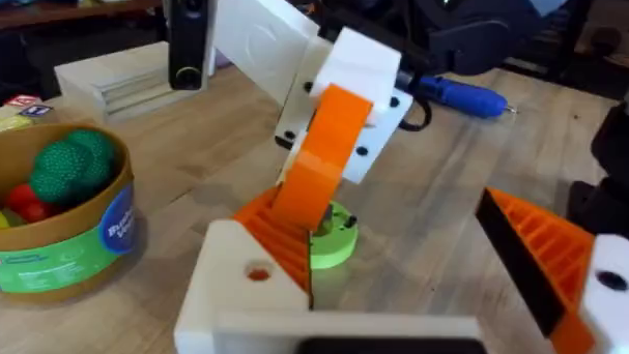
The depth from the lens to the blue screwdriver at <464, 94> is 64.6 centimeters.
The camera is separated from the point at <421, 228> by 42.0 centimeters.
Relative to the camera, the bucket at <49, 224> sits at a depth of 24.6 centimeters.
